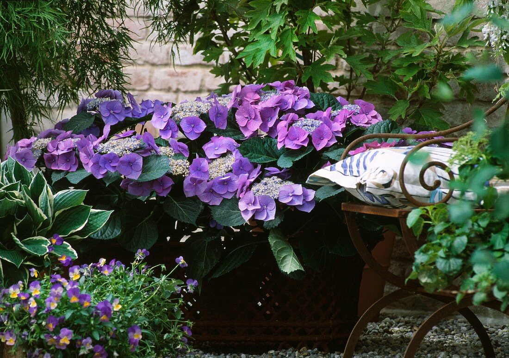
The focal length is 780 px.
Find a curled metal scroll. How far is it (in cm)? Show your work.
Location: (423, 172)
Edge pixels: (418, 206), (434, 138)
Size in pixels = √((434 - 418)² + (206 - 138)²) = 70 px
True size ≈ 16.6 cm
Depth = focal length × true size / size in pixels = 780 × 16.6 / 70 = 185.0 cm
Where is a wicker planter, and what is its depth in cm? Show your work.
Location: (269, 303)
Edge pixels: (94, 259), (356, 311)
Size in pixels = √((356 - 94)² + (311 - 259)²) = 267 px
True size ≈ 82.9 cm
Depth = focal length × true size / size in pixels = 780 × 82.9 / 267 = 242.2 cm
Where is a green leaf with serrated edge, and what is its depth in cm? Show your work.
Location: (260, 150)
Edge pixels: (238, 148), (283, 151)
Size in pixels = √((283 - 238)² + (151 - 148)²) = 45 px
True size ≈ 13.6 cm
Depth = focal length × true size / size in pixels = 780 × 13.6 / 45 = 235.7 cm
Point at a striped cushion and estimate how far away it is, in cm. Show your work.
Location: (385, 177)
Edge pixels: (308, 178), (456, 175)
Size in pixels = √((456 - 308)² + (178 - 175)²) = 148 px
True size ≈ 37.3 cm
Depth = focal length × true size / size in pixels = 780 × 37.3 / 148 = 196.6 cm
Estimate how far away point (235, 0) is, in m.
2.670
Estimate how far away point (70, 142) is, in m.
2.299
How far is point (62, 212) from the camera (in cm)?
215.1
